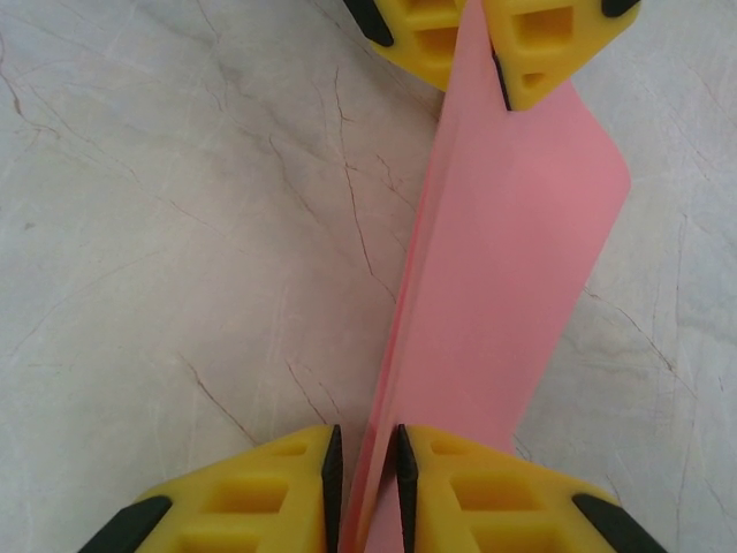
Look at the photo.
Measured in the wrist cam image, the paper at (507, 265)'s vertical distance from the end effector's aim line is 0.018 m up.
Along the tool axis, the paper at (507, 265) sits beyond the tool tip by 0.050 m.
The paper at (507, 265) is positioned to the gripper's right.
